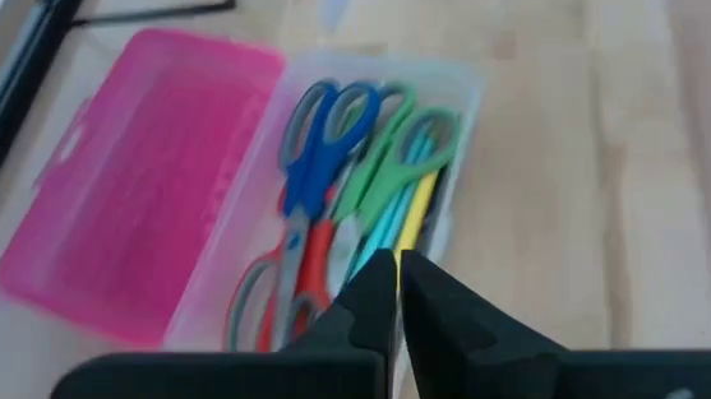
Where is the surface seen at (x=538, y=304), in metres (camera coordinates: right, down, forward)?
(0.095, 0.055, 0.214)

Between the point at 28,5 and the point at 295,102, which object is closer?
the point at 28,5

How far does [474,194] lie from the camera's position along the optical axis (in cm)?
24.6

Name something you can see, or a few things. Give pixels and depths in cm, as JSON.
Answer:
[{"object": "scissors", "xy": [321, 143], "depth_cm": 25.1}]

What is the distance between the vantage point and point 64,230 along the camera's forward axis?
0.955ft

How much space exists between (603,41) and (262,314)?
274 millimetres

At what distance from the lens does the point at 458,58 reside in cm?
28.6

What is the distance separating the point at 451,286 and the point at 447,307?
0.034 feet

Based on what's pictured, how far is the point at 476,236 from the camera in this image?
0.774 ft

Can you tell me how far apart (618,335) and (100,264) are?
32.1 centimetres

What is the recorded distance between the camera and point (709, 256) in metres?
0.202

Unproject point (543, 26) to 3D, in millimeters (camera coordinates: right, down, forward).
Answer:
(128, -118, 278)

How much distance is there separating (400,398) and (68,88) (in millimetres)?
399

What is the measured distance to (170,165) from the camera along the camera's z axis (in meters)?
0.309

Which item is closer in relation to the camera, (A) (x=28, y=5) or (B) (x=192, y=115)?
(A) (x=28, y=5)

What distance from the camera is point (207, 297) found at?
9.49 inches

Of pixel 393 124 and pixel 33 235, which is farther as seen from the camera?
pixel 33 235

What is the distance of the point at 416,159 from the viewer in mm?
244
